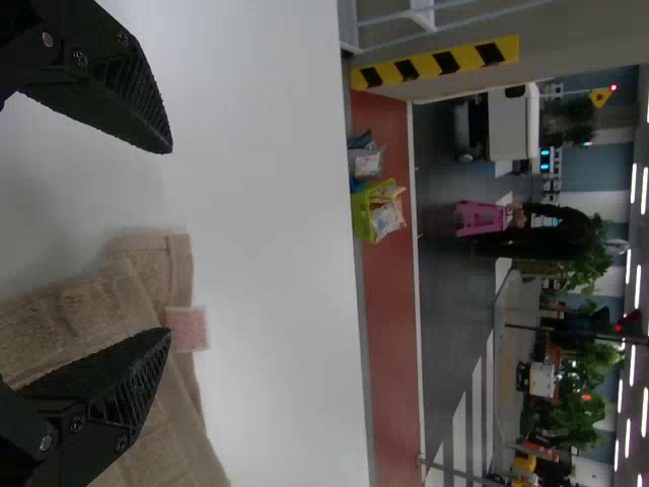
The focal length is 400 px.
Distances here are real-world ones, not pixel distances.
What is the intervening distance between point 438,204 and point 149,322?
347.1 cm

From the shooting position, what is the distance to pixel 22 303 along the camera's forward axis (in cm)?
17.3

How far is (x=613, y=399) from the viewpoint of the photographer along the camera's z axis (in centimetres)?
1039.6

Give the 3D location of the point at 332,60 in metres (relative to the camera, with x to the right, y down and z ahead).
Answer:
(0.008, -0.174, 0.385)

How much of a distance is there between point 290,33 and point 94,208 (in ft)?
0.720

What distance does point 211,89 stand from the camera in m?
0.263

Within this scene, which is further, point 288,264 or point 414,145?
point 414,145

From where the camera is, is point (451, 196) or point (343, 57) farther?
point (451, 196)

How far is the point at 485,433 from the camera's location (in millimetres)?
5767

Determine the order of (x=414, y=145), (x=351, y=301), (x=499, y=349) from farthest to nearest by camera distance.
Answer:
1. (x=499, y=349)
2. (x=414, y=145)
3. (x=351, y=301)

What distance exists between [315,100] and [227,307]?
20.3 centimetres

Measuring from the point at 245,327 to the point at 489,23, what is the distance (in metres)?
1.849

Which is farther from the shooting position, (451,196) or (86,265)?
(451,196)

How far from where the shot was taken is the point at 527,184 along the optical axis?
944.4cm

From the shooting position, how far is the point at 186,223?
0.250 meters

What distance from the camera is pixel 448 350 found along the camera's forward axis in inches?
154.79

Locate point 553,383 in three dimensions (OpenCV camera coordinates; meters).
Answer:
(4.606, 2.883, 7.926)

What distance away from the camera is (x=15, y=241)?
17.5cm

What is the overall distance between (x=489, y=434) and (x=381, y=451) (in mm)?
4465

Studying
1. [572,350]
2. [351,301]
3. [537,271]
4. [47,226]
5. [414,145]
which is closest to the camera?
[47,226]

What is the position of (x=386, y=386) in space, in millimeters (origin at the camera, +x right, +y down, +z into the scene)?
(414, 963, 2612)

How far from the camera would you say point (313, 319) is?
373 mm

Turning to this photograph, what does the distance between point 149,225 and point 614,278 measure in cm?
1301.9
